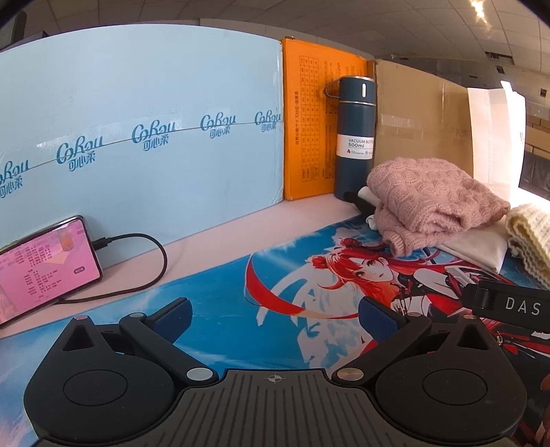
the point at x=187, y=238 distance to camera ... 0.31 m.
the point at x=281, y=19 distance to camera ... 2.92 m.
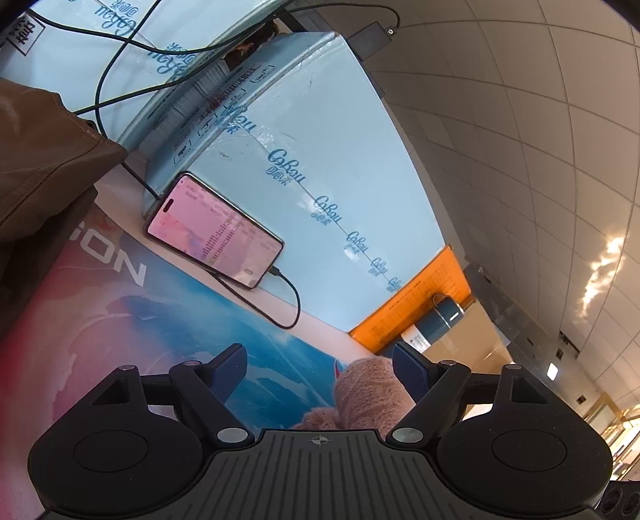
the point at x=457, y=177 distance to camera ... 3.75 m.
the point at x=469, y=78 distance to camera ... 1.93 m.
